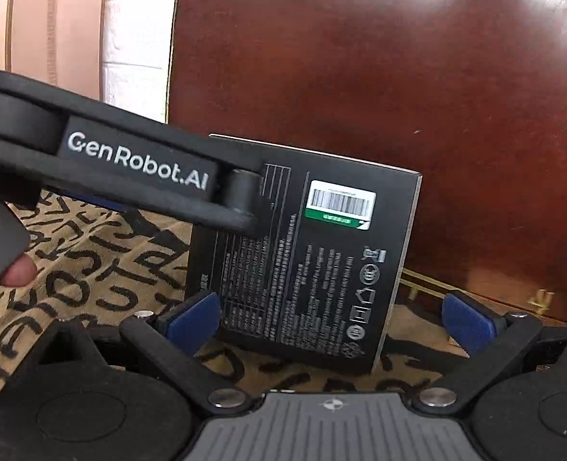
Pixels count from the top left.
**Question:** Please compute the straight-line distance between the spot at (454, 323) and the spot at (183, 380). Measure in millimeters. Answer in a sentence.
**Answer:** Measured in 3D, the distance from the spot at (454, 323) to the spot at (183, 380) is 93 mm.

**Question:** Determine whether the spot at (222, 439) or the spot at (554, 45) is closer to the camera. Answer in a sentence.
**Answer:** Between the spot at (222, 439) and the spot at (554, 45), the lens is nearest to the spot at (222, 439).

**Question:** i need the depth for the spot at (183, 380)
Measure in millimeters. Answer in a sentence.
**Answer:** The spot at (183, 380) has a depth from the camera of 66 mm.

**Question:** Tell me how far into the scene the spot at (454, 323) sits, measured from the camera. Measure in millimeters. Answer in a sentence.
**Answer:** The spot at (454, 323) appears at a camera distance of 113 mm.

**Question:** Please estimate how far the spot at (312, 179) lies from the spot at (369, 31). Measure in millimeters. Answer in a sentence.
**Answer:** distance from the spot at (312, 179) to the spot at (369, 31) is roughly 103 mm

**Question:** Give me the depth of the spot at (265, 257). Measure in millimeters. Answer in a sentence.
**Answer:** The z-distance from the camera to the spot at (265, 257) is 171 mm.

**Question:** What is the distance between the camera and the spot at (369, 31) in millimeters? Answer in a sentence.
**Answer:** From where the picture was taken, the spot at (369, 31) is about 184 mm away.

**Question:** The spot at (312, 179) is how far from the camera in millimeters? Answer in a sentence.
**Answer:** The depth of the spot at (312, 179) is 160 mm.

